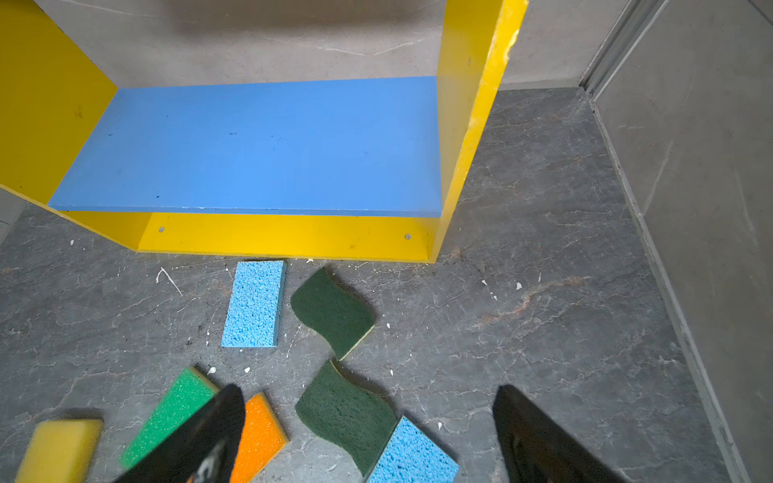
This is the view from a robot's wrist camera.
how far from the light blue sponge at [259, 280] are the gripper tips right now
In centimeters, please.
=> Looks like 36.3 centimeters.
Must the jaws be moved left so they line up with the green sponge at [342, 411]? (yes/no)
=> yes
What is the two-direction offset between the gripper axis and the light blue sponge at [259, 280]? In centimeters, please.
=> The gripper should go 16.5 centimeters to the left and 15.0 centimeters down.
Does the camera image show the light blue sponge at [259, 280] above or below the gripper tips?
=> In the camera image, the light blue sponge at [259, 280] is above the gripper tips.
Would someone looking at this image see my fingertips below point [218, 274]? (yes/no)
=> Yes.
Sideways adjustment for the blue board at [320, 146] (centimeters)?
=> About 5.7 centimeters to the left, I think.
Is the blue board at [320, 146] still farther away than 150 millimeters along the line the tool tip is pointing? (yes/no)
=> yes
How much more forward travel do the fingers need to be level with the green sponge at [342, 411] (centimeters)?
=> Roughly 14.4 centimeters ahead of the tips.
